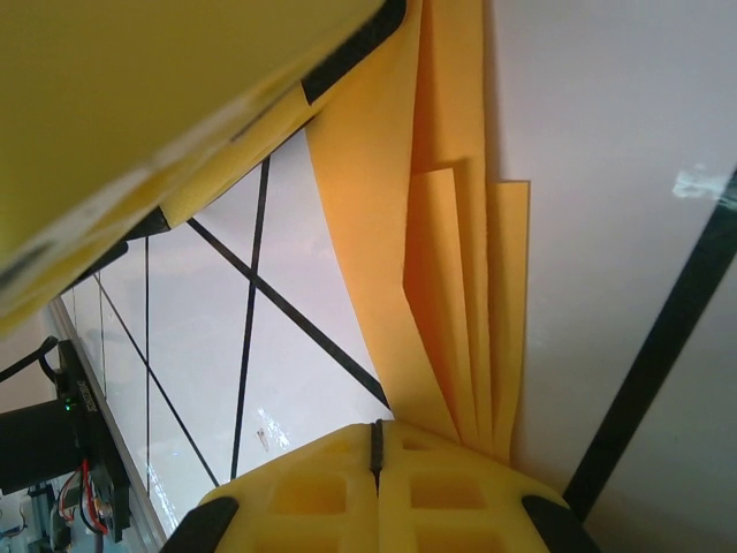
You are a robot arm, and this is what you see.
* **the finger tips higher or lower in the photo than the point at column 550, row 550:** higher
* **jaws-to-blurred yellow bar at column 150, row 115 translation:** left: 15 millimeters, up: 69 millimeters, back: 39 millimeters
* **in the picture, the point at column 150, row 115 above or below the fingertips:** above
